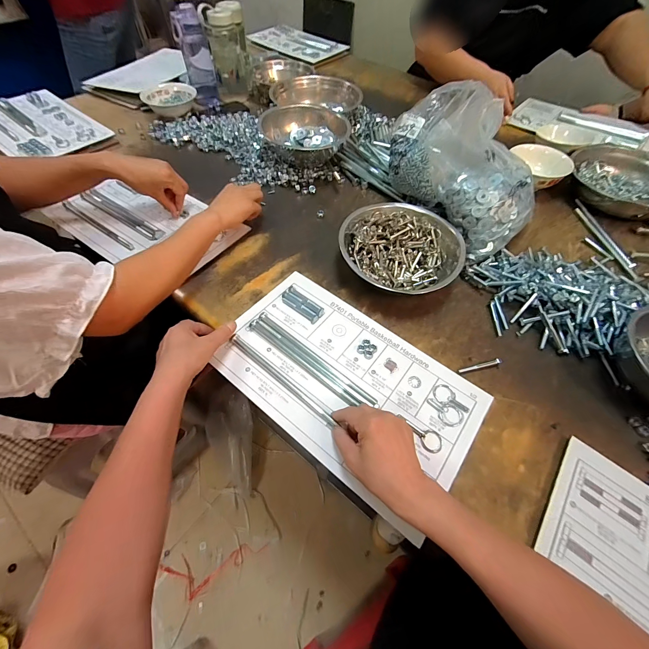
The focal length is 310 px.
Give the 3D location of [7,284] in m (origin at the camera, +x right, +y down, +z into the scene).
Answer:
(-0.308, -0.039, 0.298)

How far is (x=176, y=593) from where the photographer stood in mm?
862

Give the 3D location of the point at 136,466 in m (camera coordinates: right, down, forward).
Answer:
(-0.173, 0.130, 0.281)

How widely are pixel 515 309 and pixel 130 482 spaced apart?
0.611 m

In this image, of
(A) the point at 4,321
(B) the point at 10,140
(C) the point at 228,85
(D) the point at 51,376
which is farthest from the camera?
(C) the point at 228,85

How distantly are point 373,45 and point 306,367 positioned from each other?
2438 mm

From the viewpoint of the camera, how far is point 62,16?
50.87 inches

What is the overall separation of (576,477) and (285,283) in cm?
50.1

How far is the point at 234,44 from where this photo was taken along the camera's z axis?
35.62 inches

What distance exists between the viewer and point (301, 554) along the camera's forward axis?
0.934 metres

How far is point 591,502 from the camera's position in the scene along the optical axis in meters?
0.377

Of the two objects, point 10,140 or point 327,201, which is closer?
point 327,201

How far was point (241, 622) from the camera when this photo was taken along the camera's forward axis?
84.3 centimetres

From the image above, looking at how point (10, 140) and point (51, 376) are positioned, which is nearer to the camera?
point (51, 376)

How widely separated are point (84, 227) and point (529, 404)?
2.825 feet

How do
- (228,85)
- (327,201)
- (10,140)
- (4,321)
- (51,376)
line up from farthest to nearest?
(228,85)
(10,140)
(327,201)
(51,376)
(4,321)

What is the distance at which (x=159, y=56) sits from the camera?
1125 mm

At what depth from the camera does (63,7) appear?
1266 mm

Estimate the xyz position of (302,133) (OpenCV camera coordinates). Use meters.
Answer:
(-0.056, -0.486, 0.780)

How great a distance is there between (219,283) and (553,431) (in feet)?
1.869

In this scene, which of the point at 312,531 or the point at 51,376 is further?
the point at 312,531

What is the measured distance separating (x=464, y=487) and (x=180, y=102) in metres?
1.180

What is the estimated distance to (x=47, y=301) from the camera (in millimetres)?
326
